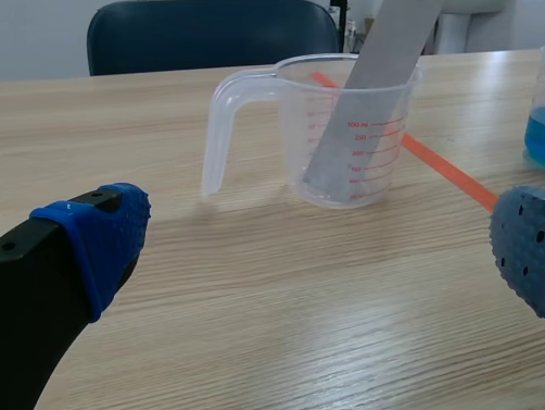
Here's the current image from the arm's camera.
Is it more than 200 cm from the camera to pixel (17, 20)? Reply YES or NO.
NO.
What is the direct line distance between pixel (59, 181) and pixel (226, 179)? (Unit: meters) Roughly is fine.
0.13
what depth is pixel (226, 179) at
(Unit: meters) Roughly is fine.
0.33
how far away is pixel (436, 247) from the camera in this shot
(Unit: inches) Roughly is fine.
10
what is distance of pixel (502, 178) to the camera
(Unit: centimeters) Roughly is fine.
34
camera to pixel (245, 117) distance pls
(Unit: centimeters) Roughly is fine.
45
